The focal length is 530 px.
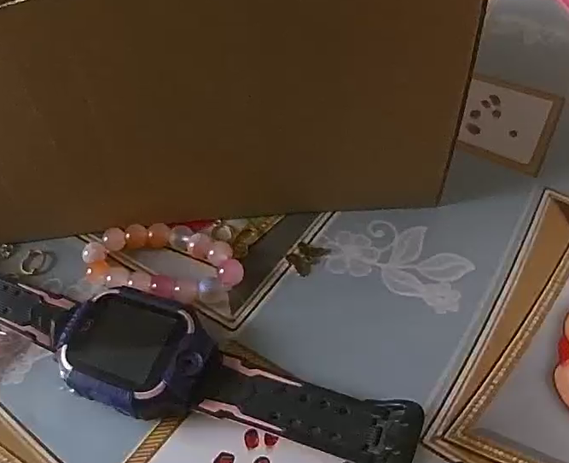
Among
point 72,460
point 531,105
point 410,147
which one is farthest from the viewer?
point 531,105

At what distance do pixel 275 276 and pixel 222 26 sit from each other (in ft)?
0.289

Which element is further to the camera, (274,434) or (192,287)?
(192,287)

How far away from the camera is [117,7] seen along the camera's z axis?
0.128 m

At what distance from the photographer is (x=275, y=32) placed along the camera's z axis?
14.1cm

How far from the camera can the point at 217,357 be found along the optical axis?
0.162 m

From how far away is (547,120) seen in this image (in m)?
0.230

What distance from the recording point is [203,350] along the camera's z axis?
0.159 meters

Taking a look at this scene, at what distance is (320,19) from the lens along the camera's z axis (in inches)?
5.45

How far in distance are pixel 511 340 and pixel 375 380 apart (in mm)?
48

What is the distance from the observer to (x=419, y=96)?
0.162 metres

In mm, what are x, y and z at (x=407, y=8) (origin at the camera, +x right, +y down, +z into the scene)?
(35, -62, 136)

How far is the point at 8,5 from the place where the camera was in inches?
4.76

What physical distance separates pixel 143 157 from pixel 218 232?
0.043m

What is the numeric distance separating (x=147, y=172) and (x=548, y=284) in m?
0.146

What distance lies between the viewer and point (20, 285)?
0.582 ft

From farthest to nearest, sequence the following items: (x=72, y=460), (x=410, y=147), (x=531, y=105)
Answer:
(x=531, y=105) → (x=410, y=147) → (x=72, y=460)

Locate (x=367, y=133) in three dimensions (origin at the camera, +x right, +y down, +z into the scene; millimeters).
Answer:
(28, -33, 174)

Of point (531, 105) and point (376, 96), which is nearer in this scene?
point (376, 96)

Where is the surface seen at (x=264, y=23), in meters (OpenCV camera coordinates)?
(-0.004, -0.057, 0.138)

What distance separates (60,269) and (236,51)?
11.0cm

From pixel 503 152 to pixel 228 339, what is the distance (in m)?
0.143
